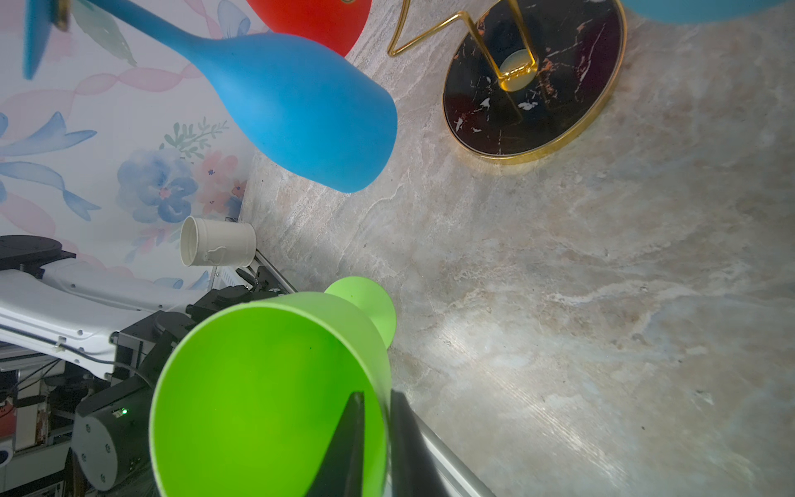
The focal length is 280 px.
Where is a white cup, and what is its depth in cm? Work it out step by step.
Position in the image: (217, 247)
Edges: (217, 266), (219, 221)
Size in pixels = √((219 − 217)² + (266 − 221)²) = 45 px
True size ≈ 8.4 cm
Distance = focal length × true size / size in pixels = 280 × 8.4 / 45 = 52.3 cm
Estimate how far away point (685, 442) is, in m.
0.201
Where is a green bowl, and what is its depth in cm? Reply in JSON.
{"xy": [258, 399], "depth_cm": 13.2}
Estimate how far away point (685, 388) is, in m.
0.202
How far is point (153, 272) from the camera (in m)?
0.636
